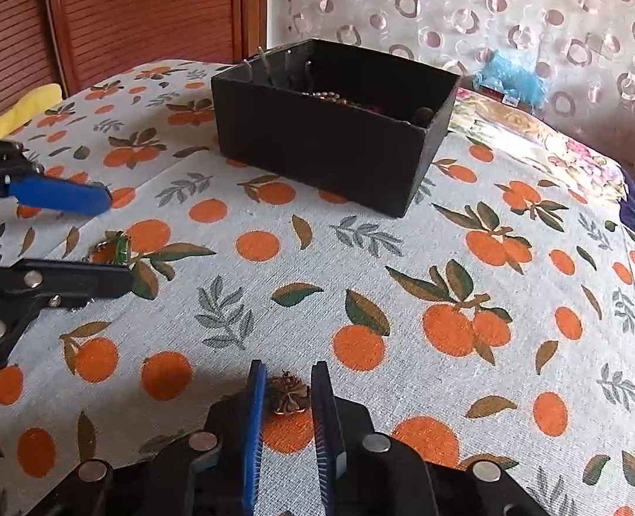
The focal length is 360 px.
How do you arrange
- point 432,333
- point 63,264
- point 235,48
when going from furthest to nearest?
1. point 235,48
2. point 432,333
3. point 63,264

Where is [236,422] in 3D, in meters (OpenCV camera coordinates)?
(-0.020, 0.042, 0.083)

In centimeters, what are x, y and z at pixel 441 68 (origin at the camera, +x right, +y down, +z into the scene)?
(70.4, -106.3, 172.4)

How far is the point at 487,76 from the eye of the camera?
1.587 meters

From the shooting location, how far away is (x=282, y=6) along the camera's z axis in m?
1.860

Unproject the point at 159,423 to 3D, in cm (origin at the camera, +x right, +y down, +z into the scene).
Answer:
(-5.7, 5.9, 11.1)

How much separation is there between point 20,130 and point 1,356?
342mm

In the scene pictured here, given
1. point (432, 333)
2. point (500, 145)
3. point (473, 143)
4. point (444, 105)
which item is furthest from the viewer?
point (500, 145)

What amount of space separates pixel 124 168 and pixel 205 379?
16.7cm

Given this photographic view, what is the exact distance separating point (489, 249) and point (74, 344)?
215 millimetres

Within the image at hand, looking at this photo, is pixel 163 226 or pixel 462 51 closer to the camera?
pixel 163 226

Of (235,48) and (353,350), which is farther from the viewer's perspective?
(235,48)

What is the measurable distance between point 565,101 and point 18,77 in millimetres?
2247

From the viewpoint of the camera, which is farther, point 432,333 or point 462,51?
point 462,51

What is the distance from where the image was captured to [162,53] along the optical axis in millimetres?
912

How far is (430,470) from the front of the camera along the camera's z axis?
0.070 metres

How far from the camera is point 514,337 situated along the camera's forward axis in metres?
0.148

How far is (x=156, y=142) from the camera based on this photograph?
0.240 m

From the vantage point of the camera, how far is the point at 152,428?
0.358ft

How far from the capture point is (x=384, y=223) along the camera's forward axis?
0.631ft

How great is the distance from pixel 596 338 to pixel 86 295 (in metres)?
0.250

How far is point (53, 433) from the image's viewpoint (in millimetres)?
99

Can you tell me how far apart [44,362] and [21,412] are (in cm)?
2.6
